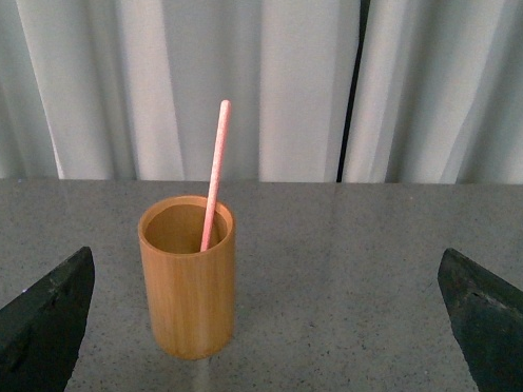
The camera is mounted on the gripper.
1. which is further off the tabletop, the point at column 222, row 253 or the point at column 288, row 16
point at column 288, row 16
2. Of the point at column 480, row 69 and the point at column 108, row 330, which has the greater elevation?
point at column 480, row 69
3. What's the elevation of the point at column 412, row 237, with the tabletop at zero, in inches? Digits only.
0.0
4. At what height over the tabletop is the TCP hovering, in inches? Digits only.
10.7
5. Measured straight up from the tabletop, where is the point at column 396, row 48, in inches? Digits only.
8.3
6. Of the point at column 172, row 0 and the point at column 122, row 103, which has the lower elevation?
point at column 122, row 103
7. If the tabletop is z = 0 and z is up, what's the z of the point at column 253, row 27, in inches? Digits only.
9.1
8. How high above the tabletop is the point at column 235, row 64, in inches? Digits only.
7.1
